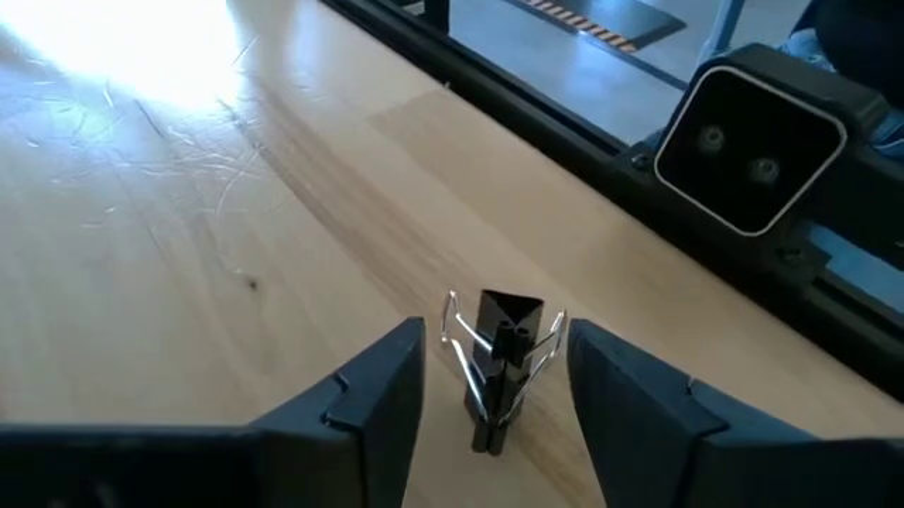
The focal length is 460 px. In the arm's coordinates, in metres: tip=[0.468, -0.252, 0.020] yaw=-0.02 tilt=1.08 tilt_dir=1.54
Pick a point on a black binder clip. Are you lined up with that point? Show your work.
Black binder clip: pixel (500, 367)
Spot straight below the gripper: (498, 338)
Error right in the picture ≈ 0.000 m
Error up in the picture ≈ -0.010 m
Picture right, in the arm's axes = (cos(yaw), sin(yaw)) = (cos(-0.02), sin(-0.02)) = (1.000, -0.020)
Picture up, in the arm's axes = (-sin(yaw), cos(yaw)) = (0.020, 1.000)
Move = error right × picture right + error up × picture up = 0.000 × (1.000, -0.020) + (-0.010) × (0.020, 1.000) = (0.000, -0.010) m
Goal = tip + move = (0.468, -0.252) + (0.000, -0.010) = (0.468, -0.262) m
Length of the move = √(0.000² + (-0.010)²) = 0.010 m
Lined up (within 0.02 m)? 0.010 < 0.02, so yes
